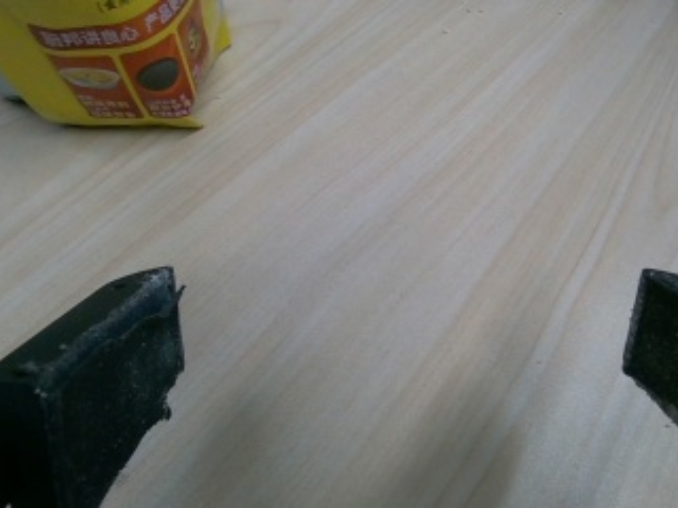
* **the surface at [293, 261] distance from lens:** 13.8 centimetres.
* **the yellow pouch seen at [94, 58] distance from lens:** 12.1 centimetres.
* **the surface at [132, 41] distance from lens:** 11.9 centimetres.
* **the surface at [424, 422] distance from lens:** 11.5 centimetres.
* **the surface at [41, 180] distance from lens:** 14.8 centimetres.
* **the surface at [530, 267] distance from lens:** 14.0 centimetres.
